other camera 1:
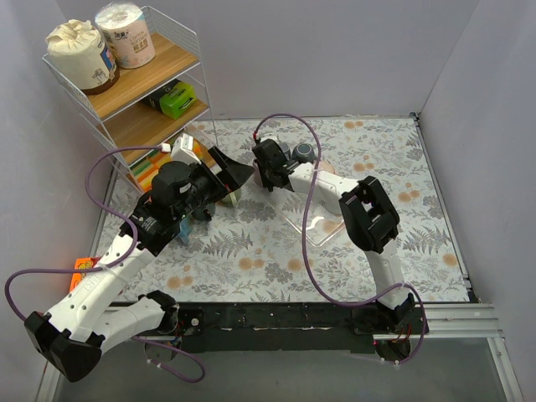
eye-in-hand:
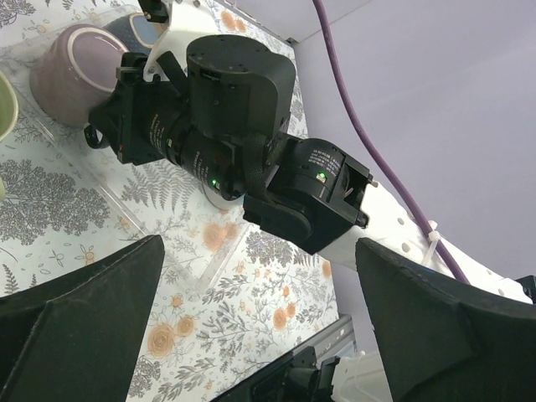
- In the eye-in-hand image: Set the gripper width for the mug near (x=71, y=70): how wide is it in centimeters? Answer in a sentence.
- The estimated width of the mug near (x=71, y=70) is 7.5 cm.
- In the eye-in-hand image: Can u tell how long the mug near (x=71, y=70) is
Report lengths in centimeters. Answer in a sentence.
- The real-world length of the mug near (x=71, y=70) comes to approximately 11.2 cm.
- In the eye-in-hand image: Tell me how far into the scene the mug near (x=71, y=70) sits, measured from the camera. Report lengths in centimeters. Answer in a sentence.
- The mug near (x=71, y=70) appears at a camera distance of 31.5 cm.
